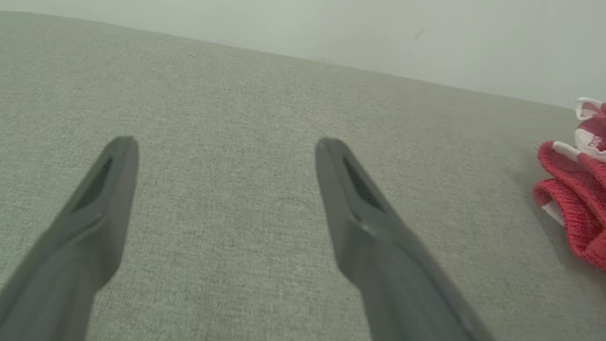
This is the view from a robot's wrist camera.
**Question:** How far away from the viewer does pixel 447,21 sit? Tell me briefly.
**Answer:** Looking through the camera, pixel 447,21 is about 656 mm away.

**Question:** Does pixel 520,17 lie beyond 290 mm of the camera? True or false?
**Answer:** True.

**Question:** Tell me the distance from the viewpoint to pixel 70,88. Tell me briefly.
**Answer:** The range from the camera to pixel 70,88 is 309 mm.

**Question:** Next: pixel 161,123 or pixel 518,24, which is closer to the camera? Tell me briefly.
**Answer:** In the depth comparison of pixel 161,123 and pixel 518,24, the closer one is pixel 161,123.

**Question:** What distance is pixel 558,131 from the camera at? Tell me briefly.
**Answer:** The z-distance from the camera to pixel 558,131 is 453 mm.

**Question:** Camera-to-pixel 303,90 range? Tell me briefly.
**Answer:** The estimated depth of pixel 303,90 from the camera is 392 mm.

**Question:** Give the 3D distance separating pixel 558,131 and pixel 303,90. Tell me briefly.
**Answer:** distance from pixel 558,131 to pixel 303,90 is roughly 242 mm

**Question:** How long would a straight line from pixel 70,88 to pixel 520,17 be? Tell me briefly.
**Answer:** The vector from pixel 70,88 to pixel 520,17 has a length of 610 mm.

